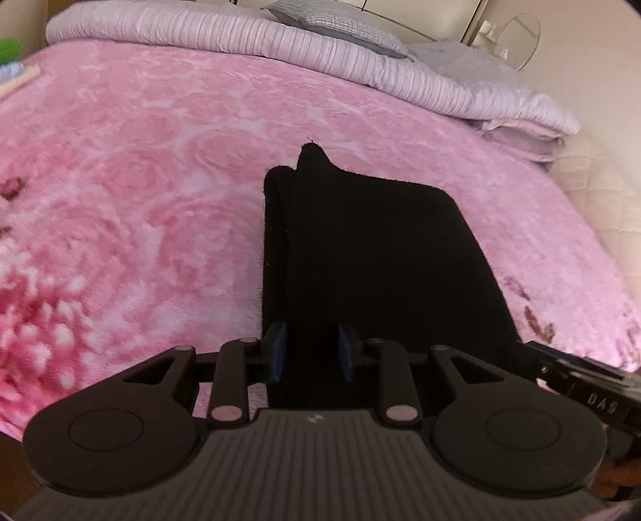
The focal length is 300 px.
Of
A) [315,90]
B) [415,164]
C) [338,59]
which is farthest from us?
[338,59]

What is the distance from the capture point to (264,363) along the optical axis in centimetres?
9.3

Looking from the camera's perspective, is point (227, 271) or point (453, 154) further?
point (453, 154)

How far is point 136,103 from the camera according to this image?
0.367 meters

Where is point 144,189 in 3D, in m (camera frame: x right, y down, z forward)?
(-0.164, -0.063, 0.250)

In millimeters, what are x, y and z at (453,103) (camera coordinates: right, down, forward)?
(427, -465, 760)

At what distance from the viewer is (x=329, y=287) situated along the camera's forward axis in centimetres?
17.3

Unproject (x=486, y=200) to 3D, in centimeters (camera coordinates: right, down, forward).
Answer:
(33.0, -10.4, 50.0)

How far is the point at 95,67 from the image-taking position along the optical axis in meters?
0.434

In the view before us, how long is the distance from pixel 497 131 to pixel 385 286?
1001mm

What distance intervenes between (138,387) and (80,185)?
269 mm

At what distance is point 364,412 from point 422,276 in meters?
0.158

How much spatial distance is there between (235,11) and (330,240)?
934 millimetres

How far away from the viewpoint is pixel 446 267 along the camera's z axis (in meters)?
0.213

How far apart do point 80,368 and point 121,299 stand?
0.192 feet

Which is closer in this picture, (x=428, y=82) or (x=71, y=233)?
(x=71, y=233)

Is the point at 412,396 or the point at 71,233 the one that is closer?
the point at 412,396

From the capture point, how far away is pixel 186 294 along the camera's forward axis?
0.195 metres

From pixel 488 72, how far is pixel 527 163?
0.371m

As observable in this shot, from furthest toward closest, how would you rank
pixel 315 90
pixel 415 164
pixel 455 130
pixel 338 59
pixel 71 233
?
1. pixel 455 130
2. pixel 338 59
3. pixel 315 90
4. pixel 415 164
5. pixel 71 233

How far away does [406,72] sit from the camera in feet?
2.339

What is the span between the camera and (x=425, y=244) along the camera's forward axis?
0.224 m

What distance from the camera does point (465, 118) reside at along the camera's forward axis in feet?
2.713
